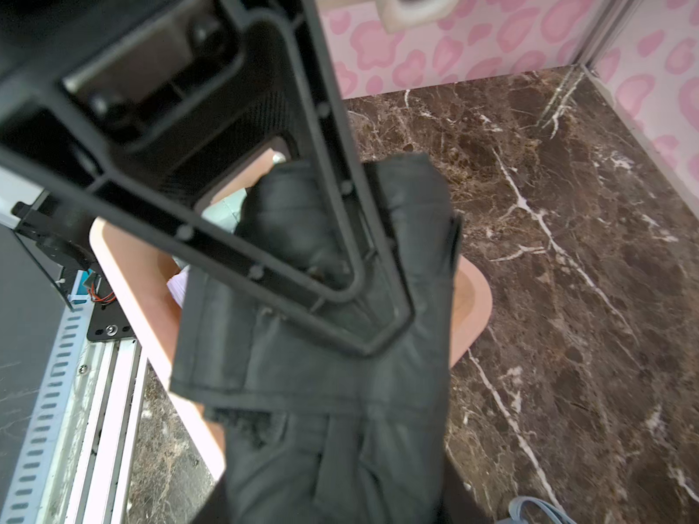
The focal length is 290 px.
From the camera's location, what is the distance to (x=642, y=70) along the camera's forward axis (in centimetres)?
49.7

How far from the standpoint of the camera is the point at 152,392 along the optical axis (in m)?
0.320

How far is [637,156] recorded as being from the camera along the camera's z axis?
46.3cm

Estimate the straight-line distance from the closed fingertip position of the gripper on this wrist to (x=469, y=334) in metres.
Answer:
0.159

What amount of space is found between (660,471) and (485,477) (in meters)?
0.366

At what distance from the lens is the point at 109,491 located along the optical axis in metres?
0.279

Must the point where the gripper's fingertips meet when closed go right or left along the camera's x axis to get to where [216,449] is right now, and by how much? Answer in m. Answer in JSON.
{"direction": "left", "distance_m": 0.034}

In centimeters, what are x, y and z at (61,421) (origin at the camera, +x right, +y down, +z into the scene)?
(-33.0, 17.0, 30.4)

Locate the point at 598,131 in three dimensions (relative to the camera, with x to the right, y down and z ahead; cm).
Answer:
(37.6, -18.6, 48.6)

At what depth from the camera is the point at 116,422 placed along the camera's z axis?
30.6 cm

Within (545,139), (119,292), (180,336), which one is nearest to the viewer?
(180,336)

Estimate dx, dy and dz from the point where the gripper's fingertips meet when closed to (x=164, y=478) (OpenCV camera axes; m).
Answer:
(-0.187, 0.158, 0.191)

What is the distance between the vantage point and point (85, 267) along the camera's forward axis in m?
0.300

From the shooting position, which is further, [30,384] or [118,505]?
[30,384]

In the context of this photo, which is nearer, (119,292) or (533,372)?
(119,292)

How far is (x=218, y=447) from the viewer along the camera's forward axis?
0.082 m

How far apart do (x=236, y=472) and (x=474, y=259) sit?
382mm

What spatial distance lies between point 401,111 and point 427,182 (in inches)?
19.65

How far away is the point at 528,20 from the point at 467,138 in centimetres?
21.4

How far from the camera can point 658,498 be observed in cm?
29.0

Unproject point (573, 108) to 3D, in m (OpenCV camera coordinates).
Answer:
(0.357, -0.230, 0.508)

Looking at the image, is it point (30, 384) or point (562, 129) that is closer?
point (30, 384)

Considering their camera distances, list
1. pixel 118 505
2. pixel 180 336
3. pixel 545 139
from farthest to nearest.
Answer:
pixel 545 139, pixel 118 505, pixel 180 336

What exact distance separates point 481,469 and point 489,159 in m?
0.470

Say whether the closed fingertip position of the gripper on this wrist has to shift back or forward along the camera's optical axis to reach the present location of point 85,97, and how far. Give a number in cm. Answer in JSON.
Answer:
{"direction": "back", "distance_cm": 5.1}

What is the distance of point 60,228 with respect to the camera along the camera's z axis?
255 mm

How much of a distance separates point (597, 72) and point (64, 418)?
0.917 meters
